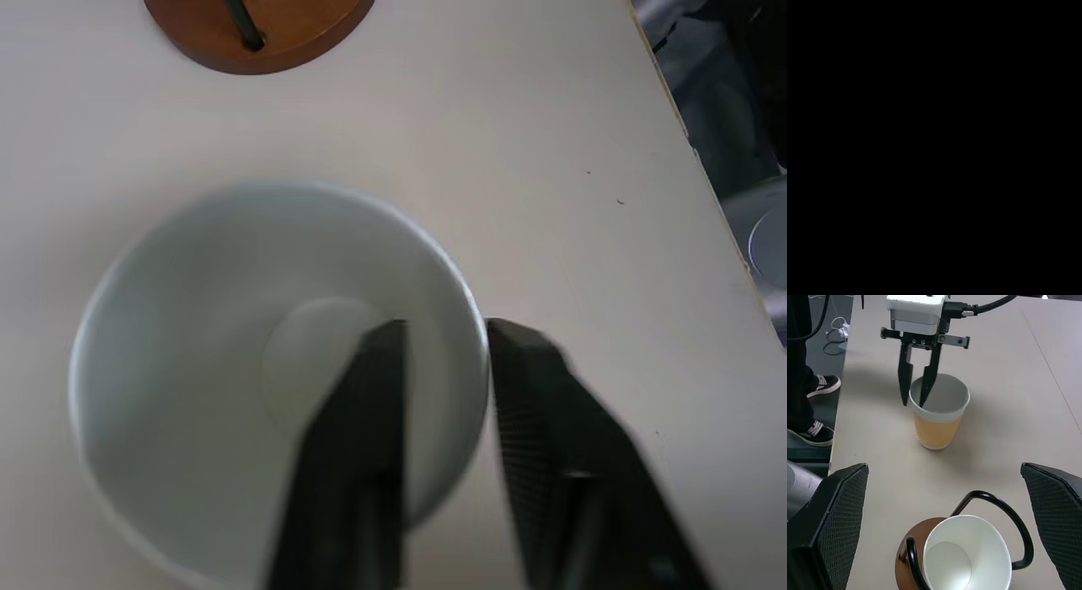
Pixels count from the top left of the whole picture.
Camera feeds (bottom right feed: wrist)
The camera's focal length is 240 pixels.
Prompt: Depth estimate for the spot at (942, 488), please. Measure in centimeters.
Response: 32.6

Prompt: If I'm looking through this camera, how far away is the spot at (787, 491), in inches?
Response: 15.5

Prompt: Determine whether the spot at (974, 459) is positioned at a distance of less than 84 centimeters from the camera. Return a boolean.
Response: True

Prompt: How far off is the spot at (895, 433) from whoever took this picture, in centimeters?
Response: 36.2

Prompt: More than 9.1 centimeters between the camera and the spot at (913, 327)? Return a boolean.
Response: True

